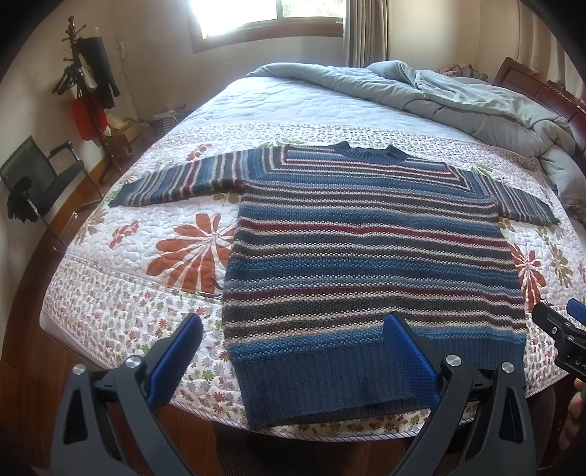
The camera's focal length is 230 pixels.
Operator: Distance of the spot at (241, 174) relative to the floral quilt near (121, 293)? Measure in cm. Round it.
Robot: 31
Operator: What's the range from the camera to the bed near (278, 99)? Measure in cm. Round it.
Robot: 87
Operator: Estimate, in the real 3D scene, the distance from the spot at (198, 252) to the striped sweater near (366, 256). Measure in cm. Round it.
Robot: 25
Operator: Check whether the striped sweater near (366, 256) lies at a greater depth than the spot at (116, 212).
Robot: nope
